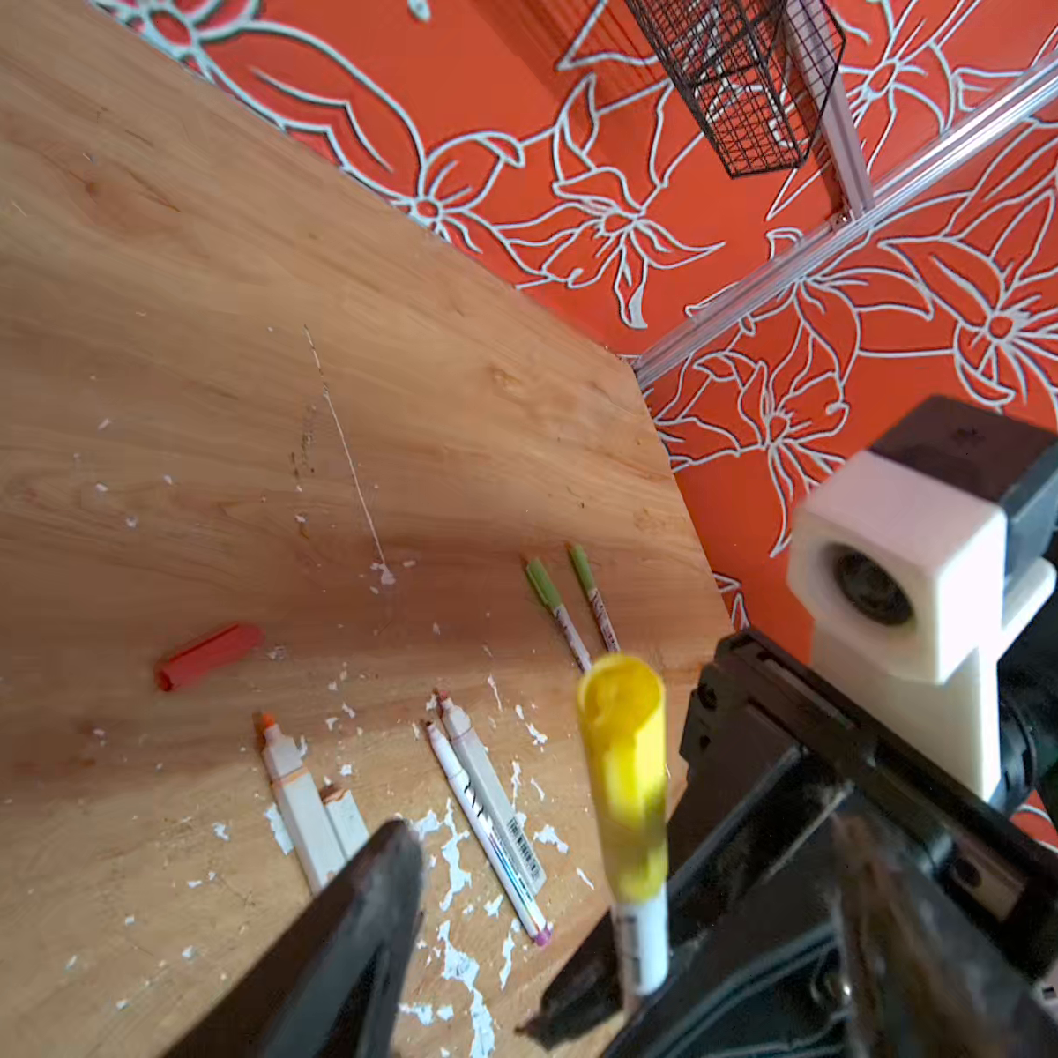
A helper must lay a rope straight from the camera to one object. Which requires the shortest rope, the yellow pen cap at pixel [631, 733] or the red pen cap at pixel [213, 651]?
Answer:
The yellow pen cap
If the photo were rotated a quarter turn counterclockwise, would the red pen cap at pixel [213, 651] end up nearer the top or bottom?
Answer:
Bottom
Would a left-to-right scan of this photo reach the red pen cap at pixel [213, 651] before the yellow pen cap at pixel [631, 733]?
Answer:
Yes
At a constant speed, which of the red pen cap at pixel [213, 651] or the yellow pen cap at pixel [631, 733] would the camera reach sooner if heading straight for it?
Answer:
The yellow pen cap
